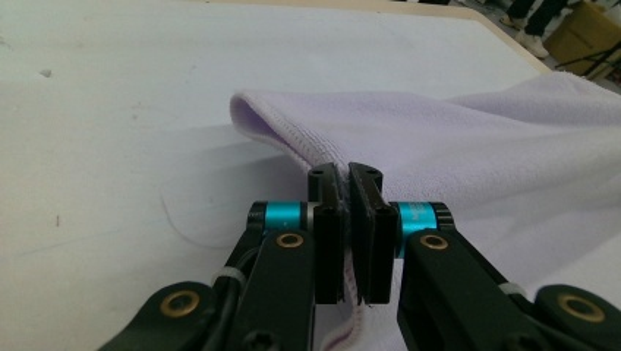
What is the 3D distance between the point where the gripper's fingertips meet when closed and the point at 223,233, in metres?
0.072

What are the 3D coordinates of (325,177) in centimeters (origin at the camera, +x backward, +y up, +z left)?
(-10.3, -0.1, -0.5)

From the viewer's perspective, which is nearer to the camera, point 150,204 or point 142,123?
point 150,204

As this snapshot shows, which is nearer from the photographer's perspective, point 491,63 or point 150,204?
point 150,204

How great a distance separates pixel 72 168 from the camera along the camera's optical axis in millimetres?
155

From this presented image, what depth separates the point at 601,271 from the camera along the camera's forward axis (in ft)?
0.722

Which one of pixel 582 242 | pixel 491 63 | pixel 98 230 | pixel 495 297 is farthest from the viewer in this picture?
pixel 491 63

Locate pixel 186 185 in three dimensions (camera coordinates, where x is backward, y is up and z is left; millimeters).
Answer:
(-168, -5, 66)

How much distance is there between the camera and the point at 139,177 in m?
0.163

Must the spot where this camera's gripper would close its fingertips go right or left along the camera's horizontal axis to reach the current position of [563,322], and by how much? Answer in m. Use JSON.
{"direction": "right", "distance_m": 0.033}

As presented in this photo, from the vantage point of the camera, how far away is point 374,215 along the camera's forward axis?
80 millimetres

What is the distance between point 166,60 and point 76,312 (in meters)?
0.167

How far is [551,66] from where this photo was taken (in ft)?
7.498

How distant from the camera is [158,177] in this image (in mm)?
166

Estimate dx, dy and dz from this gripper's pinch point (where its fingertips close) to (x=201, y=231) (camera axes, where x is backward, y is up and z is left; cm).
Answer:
(-4.2, -2.0, 6.3)

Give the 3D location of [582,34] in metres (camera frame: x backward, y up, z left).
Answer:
(-2.177, 0.975, -1.870)

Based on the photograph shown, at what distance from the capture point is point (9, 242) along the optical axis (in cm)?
12.9

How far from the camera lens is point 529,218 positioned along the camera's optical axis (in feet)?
0.742

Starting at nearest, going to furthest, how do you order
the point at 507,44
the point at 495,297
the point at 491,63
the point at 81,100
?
the point at 495,297, the point at 81,100, the point at 491,63, the point at 507,44

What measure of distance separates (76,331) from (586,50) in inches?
118.01

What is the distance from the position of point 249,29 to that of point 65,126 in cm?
16.7

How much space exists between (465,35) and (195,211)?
0.419m

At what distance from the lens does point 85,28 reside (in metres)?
0.219

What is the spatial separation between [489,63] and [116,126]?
0.403 meters

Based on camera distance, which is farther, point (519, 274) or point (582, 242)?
point (582, 242)

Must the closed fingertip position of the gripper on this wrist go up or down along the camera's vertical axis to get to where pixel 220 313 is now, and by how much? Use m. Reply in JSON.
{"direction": "down", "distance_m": 0.017}

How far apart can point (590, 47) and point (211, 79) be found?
113.04 inches
